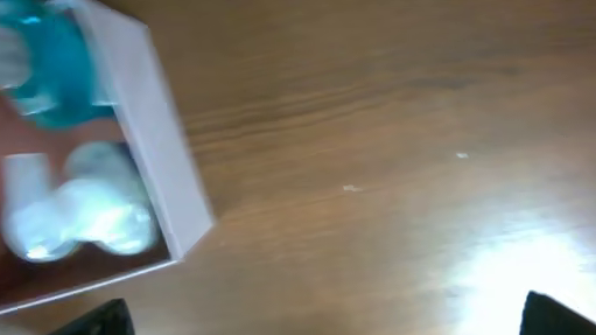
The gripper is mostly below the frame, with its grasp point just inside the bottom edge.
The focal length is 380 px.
The container @ <165, 172> lies ahead of the gripper tips, along the gripper axis, by 0.195 m.
The side of the gripper that the teal bottle @ <54, 58> is on is the left.
In the left-right direction, the container @ <165, 172> is displaced from the claw by 0.115 m left.
